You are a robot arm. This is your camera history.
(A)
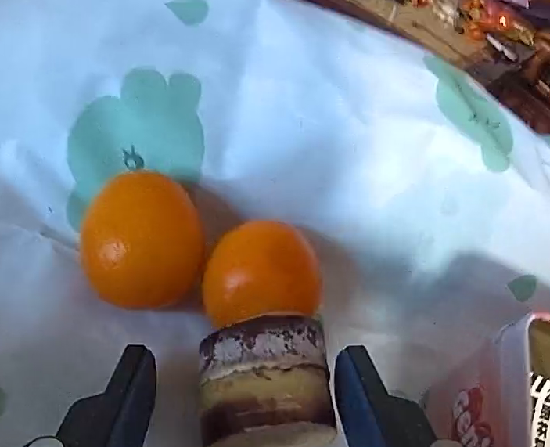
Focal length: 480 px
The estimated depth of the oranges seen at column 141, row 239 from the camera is 5 in.
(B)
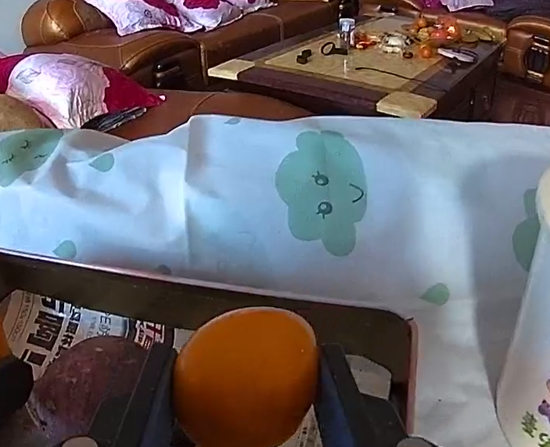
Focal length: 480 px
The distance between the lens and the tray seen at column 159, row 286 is 7 in.
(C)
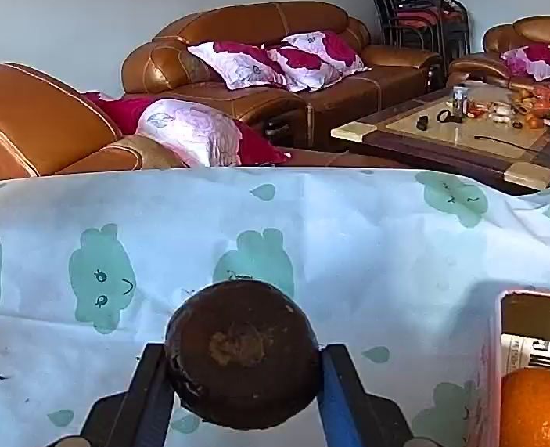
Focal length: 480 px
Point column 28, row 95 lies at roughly 43 in from the camera.
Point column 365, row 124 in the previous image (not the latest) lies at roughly 10 in from the camera.
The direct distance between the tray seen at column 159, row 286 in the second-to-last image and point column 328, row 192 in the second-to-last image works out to 4 in.
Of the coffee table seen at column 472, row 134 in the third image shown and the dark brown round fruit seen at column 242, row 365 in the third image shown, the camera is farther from the coffee table.
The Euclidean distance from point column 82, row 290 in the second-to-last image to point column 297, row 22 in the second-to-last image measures 114 in.
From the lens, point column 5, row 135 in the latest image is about 40 in away.
